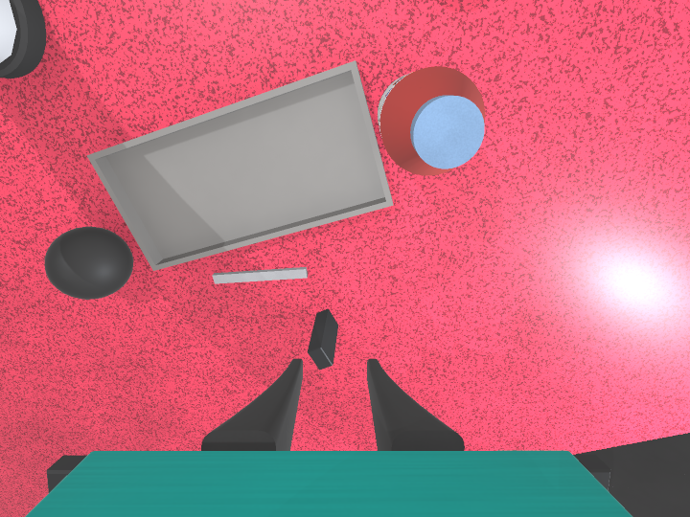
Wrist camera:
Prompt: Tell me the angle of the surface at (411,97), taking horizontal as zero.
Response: around 64 degrees

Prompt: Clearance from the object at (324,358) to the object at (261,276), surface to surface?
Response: around 4 cm

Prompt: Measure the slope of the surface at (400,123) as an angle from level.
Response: around 64 degrees

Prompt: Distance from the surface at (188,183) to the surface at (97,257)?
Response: around 10 cm

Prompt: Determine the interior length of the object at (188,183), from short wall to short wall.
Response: around 23 cm

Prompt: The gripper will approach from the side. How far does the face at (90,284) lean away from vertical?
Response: around 55 degrees

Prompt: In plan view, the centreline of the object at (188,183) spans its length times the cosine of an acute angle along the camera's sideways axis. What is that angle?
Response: around 17 degrees

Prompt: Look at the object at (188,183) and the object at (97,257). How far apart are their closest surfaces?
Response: around 1 cm

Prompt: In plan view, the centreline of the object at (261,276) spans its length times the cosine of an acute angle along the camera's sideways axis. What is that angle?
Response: around 6 degrees

